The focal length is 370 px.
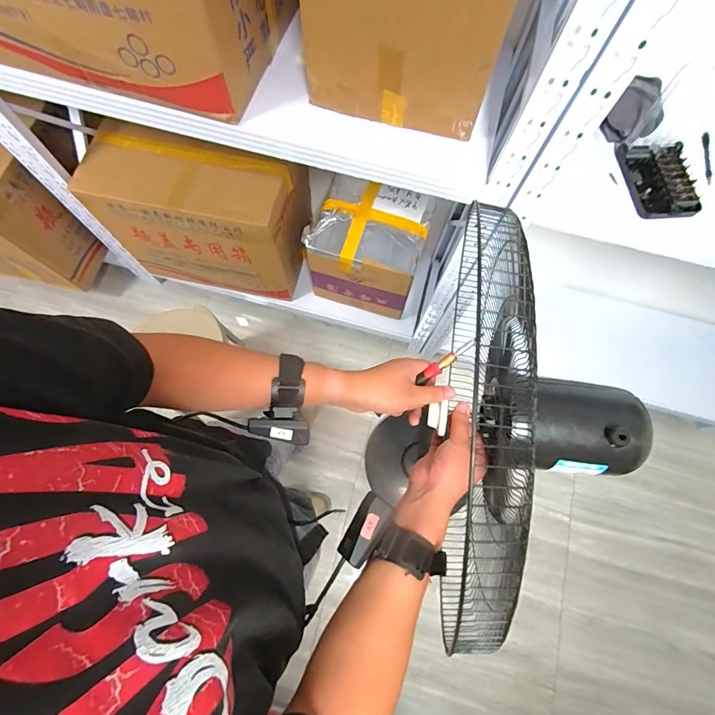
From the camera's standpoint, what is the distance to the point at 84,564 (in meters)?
0.210

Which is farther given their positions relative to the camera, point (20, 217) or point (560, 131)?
point (20, 217)

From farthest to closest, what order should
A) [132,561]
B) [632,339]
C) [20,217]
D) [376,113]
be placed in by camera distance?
1. [632,339]
2. [20,217]
3. [376,113]
4. [132,561]

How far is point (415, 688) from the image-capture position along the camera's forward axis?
118.1 centimetres

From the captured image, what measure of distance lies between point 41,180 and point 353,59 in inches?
39.56

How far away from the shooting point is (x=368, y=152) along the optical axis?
78.4cm

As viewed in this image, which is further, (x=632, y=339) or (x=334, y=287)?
(x=632, y=339)

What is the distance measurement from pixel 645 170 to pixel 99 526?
37.33 inches

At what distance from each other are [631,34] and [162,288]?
1.620 meters

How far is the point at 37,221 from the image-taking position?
1175 millimetres

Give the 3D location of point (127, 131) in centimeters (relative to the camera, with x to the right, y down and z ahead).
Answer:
(-66.2, -65.2, 107.3)

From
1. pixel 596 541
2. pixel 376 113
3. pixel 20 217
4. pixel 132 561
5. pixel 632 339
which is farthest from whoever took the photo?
pixel 632 339

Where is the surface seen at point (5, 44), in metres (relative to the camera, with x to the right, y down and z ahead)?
(-0.632, -0.562, 0.668)

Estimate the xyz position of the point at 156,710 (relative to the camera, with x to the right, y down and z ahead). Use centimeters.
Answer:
(-10.4, 18.2, 19.2)

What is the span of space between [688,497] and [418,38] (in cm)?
174.8

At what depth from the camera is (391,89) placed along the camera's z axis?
653mm

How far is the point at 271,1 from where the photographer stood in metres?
0.683

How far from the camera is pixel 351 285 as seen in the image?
127.7 centimetres

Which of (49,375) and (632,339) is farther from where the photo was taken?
(632,339)

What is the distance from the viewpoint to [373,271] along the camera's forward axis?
116.6 cm

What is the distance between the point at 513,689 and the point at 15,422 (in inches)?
61.00

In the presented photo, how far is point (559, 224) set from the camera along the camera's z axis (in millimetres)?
719

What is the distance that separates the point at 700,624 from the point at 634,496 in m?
0.413
